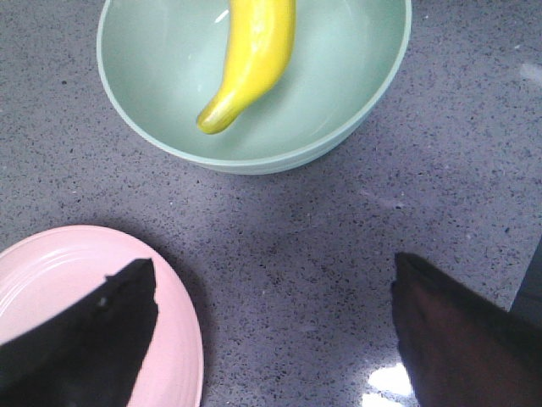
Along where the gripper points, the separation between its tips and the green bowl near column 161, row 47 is 0.230m.
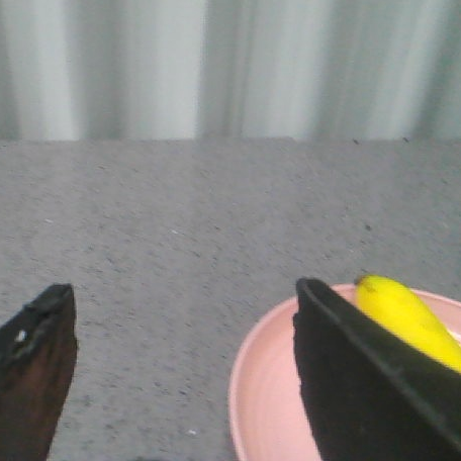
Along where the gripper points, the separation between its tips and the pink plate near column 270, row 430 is 0.115m.
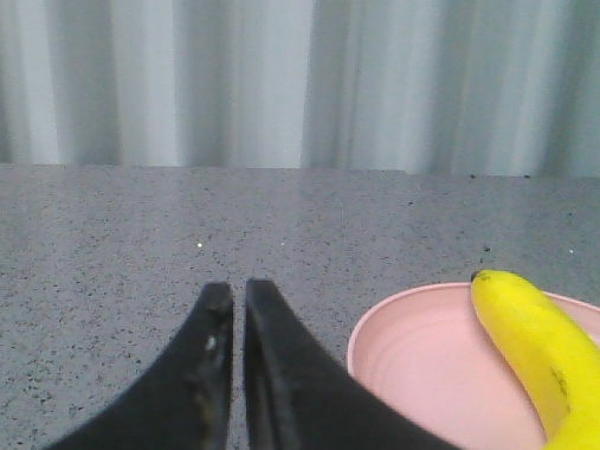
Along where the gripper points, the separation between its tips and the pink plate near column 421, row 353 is 0.205m.
